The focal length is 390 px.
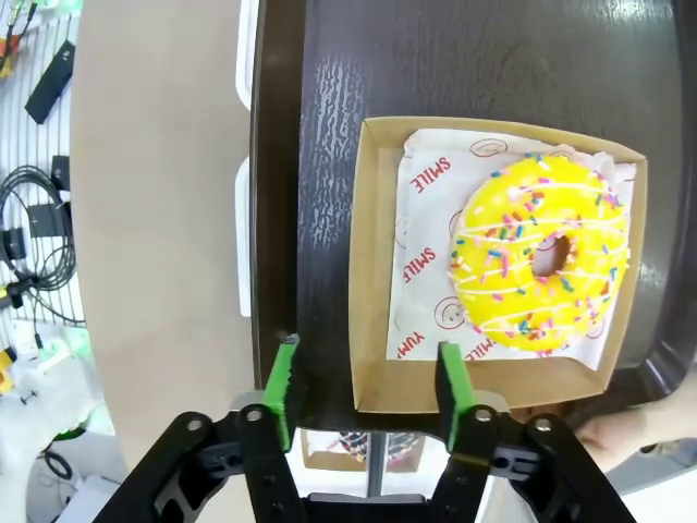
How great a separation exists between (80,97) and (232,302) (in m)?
0.332

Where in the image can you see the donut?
(540, 253)

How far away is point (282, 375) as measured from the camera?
0.404 feet

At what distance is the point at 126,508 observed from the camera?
0.068 meters

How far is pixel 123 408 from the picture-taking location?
1.570 ft

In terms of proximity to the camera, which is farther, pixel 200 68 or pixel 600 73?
pixel 200 68

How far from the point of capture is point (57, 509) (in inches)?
65.97

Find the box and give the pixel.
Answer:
[376, 283]

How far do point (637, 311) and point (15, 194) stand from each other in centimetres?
89.6

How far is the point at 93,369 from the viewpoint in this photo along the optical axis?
624 mm

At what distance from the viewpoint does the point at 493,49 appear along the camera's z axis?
0.169 metres

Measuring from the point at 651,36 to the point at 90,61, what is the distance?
22.45 inches

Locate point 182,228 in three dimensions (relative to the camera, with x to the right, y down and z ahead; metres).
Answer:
(-0.189, -0.045, 0.418)

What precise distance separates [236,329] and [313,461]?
0.635 feet

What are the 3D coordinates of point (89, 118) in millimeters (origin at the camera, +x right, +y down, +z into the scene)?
(-321, -186, 390)

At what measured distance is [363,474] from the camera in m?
0.459

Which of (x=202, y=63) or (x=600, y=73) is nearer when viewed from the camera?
(x=600, y=73)

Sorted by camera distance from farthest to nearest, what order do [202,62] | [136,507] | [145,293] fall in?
1. [145,293]
2. [202,62]
3. [136,507]

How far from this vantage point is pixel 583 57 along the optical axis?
6.81 inches
